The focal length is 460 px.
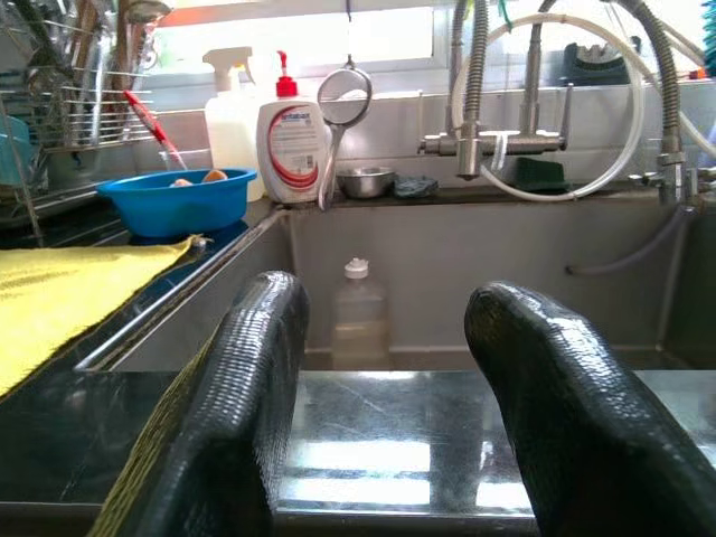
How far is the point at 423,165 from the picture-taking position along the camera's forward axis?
614 millimetres

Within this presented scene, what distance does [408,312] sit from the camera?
0.629 metres

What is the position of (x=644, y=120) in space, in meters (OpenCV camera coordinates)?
(0.359, -0.184, 0.569)

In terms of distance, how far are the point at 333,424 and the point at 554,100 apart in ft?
1.769

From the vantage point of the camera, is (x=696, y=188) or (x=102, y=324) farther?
(x=696, y=188)

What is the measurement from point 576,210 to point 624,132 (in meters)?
0.131

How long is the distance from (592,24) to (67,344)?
578mm

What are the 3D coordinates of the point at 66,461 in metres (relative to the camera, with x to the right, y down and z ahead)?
(-0.103, 0.069, 0.157)

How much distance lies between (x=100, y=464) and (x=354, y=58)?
24.44 inches

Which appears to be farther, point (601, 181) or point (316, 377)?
point (601, 181)

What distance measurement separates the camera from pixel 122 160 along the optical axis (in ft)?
2.080

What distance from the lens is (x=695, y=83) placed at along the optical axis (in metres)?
0.562

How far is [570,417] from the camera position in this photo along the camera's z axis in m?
0.061

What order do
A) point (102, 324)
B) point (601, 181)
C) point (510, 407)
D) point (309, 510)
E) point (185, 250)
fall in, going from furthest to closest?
point (601, 181) > point (185, 250) > point (102, 324) > point (309, 510) > point (510, 407)

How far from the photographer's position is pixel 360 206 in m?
0.582

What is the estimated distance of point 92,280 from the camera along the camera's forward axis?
0.334 m

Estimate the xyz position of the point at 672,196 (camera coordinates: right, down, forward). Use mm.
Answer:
(299, -66, 431)

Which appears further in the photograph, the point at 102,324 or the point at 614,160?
the point at 614,160

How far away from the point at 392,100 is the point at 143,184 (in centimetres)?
32.9

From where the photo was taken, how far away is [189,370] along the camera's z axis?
0.065 metres

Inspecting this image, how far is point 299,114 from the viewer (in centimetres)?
56.3

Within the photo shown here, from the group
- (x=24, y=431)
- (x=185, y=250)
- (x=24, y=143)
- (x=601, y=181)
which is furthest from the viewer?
(x=601, y=181)

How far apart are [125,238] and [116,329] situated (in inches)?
9.06
